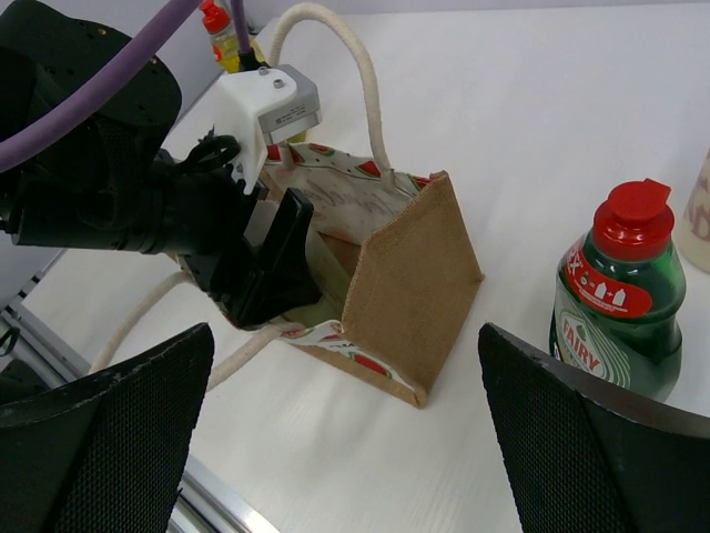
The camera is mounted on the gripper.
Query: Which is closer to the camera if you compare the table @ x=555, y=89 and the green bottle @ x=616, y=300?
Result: The green bottle
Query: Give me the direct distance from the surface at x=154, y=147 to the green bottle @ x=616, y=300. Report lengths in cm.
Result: Approximately 23 cm
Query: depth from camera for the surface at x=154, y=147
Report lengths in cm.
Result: Approximately 20 cm
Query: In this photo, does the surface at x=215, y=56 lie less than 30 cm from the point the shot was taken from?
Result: No
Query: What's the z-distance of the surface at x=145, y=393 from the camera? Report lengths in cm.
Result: Approximately 10 cm
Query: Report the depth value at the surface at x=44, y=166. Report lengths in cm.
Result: Approximately 19 cm
